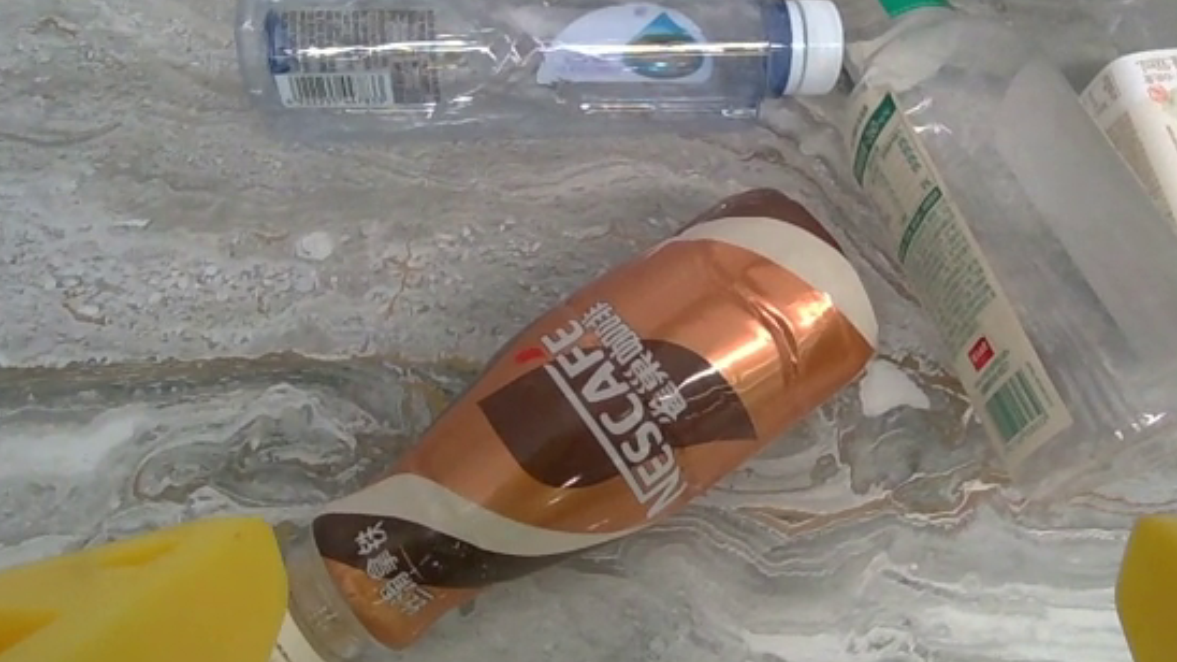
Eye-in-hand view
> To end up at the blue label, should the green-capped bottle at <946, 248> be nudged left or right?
left
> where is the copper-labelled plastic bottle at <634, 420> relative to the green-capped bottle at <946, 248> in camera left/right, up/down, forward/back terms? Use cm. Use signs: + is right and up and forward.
[-8.3, -3.7, -5.0]
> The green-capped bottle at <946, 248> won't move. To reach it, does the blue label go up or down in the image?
down
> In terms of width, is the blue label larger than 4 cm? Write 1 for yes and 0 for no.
0
